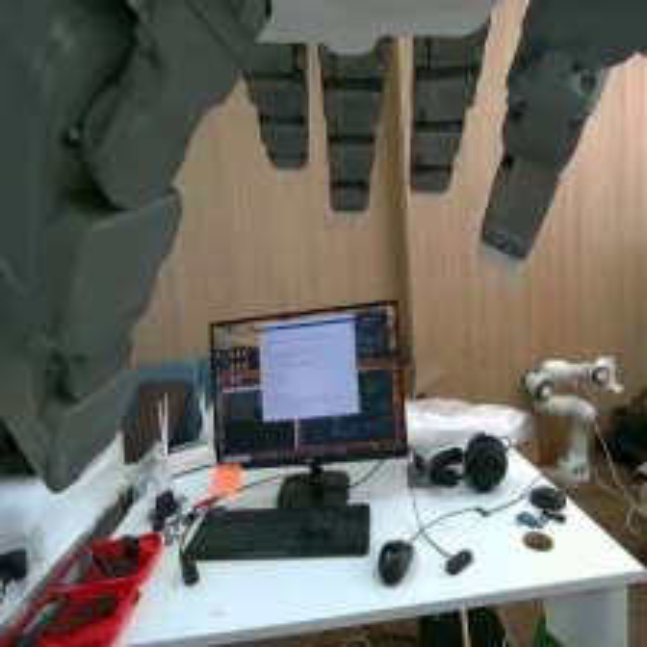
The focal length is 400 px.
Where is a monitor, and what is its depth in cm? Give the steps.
Location: (310, 382)
Edge pixels: (214, 411), (398, 399)
Apparent size = √((398 − 214)² + (411 − 399)²) = 184 px
Actual size ≈ 51.1 cm
Depth = focal length × actual size / apparent size = 400 × 51.1 / 184 = 111.1 cm
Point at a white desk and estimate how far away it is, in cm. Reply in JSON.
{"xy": [431, 576], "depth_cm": 78.3}
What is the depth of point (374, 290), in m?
2.713
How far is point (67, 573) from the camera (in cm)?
88.5
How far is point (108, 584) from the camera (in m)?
0.825
